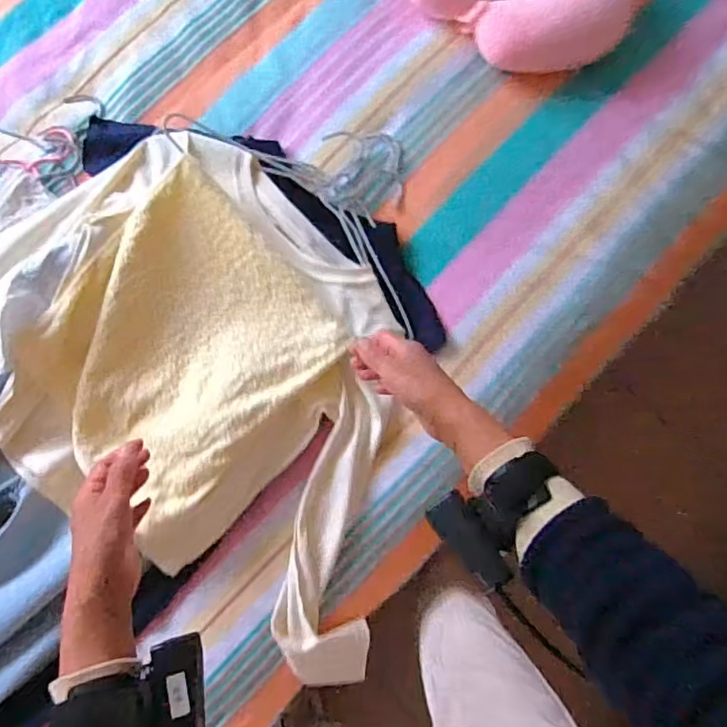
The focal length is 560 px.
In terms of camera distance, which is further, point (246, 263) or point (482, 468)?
point (246, 263)

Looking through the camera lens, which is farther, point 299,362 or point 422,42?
point 422,42

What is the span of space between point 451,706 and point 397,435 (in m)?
0.287

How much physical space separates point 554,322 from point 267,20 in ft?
1.924

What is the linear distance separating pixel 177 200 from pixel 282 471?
1.151 feet

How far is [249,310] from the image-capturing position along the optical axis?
0.683 metres

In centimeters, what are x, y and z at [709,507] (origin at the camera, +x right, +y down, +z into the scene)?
(36.0, 14.8, 64.4)

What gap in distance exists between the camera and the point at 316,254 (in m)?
0.713

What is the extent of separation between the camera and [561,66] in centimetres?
76.2

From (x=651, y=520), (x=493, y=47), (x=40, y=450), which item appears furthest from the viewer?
(x=493, y=47)

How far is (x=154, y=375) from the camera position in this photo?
0.646 m

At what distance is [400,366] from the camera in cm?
48.3

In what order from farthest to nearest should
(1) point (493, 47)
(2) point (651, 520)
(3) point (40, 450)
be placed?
(1) point (493, 47) > (2) point (651, 520) > (3) point (40, 450)

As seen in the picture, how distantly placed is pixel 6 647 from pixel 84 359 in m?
0.324

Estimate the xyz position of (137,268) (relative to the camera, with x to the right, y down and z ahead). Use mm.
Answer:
(-269, -113, 641)

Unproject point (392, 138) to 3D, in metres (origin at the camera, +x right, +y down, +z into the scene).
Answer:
(0.038, -0.309, 0.761)

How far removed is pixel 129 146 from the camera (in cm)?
69.8

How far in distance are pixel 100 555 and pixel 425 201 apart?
1.882 feet

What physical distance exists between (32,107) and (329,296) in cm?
50.0

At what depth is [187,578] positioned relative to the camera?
65.3cm

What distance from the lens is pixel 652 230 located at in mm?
789

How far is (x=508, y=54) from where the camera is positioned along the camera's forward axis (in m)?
0.767

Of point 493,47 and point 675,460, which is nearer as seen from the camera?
point 675,460
